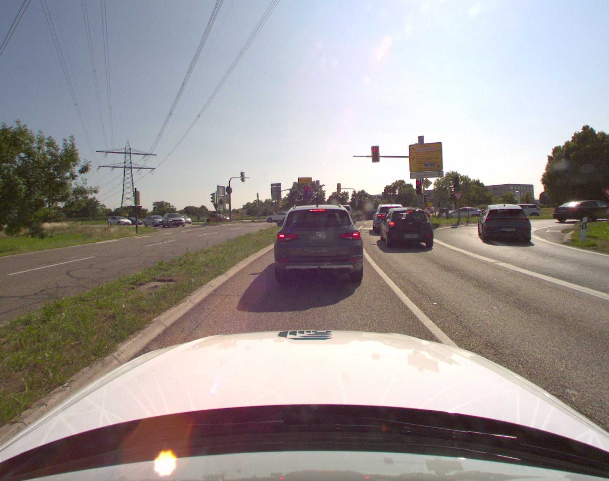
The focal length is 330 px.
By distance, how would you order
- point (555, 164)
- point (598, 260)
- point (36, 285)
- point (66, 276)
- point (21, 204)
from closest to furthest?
point (36, 285) → point (66, 276) → point (598, 260) → point (21, 204) → point (555, 164)

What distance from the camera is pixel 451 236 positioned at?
633 inches

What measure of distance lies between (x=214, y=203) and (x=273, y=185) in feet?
67.8

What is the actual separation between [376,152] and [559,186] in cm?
2796

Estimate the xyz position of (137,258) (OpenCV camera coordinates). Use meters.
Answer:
(-5.32, 0.54, 10.34)

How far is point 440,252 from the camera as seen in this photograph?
1081cm

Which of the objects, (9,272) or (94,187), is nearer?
(9,272)

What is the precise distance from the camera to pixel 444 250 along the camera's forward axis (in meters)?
11.2

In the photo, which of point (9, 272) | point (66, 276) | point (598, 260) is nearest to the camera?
point (66, 276)

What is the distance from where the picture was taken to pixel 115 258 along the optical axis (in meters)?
10.4

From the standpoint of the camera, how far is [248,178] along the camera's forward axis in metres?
43.0

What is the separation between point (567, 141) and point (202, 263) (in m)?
49.7

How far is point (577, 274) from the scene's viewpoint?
7181 mm

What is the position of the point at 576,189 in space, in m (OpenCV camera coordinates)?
(31.57, -5.93, 37.81)

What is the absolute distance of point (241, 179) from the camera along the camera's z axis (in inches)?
1667

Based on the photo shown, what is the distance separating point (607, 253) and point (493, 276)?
20.2 feet

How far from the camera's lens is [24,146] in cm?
1339

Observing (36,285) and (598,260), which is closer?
(36,285)

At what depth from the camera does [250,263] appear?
9.09m

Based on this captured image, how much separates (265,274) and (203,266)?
149 centimetres

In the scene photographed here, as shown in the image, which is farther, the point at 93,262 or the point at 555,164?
the point at 555,164

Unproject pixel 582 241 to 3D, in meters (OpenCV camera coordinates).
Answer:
(10.34, 0.00, 12.32)

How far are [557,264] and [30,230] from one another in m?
23.0
